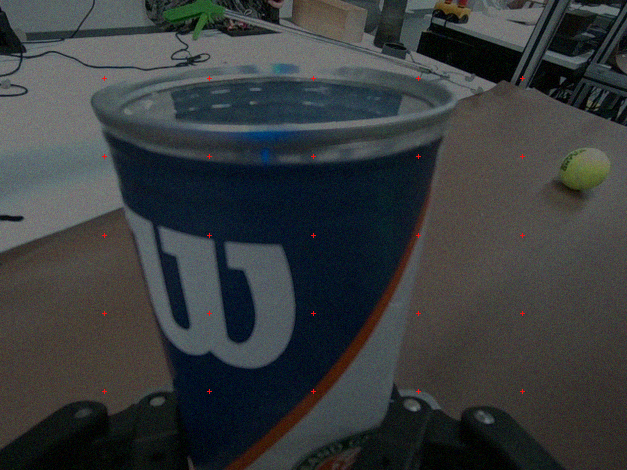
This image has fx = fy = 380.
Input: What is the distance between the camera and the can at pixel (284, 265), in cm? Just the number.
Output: 7.0
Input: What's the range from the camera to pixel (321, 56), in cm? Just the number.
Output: 103.6
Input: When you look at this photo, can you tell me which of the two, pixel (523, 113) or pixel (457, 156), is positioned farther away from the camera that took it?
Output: pixel (523, 113)
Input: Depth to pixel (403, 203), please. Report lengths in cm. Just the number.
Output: 7.3
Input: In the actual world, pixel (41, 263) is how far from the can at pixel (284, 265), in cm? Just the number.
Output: 40.1
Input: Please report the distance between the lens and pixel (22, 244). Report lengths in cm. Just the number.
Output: 38.7
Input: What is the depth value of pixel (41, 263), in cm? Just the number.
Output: 37.0
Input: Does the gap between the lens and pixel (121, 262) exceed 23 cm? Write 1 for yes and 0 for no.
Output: 1
